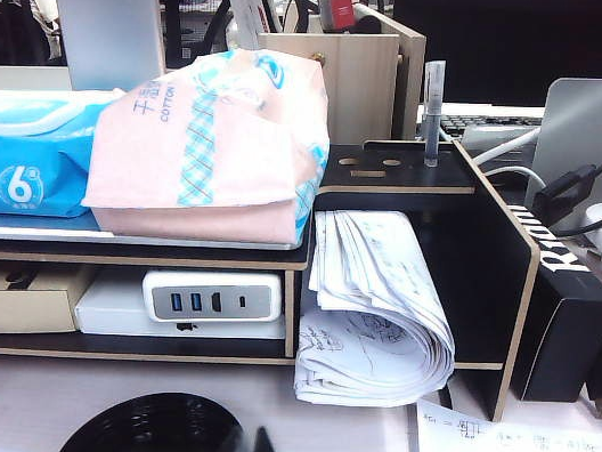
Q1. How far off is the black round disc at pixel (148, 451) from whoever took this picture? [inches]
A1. approximately 11.7 in

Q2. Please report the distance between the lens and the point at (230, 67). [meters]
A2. approximately 0.333 m

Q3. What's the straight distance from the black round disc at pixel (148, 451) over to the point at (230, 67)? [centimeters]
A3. approximately 23.7 cm

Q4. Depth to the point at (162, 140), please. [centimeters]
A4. approximately 26.7 cm

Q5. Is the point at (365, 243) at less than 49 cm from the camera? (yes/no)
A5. yes

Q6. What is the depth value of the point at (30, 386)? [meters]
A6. approximately 0.346 m

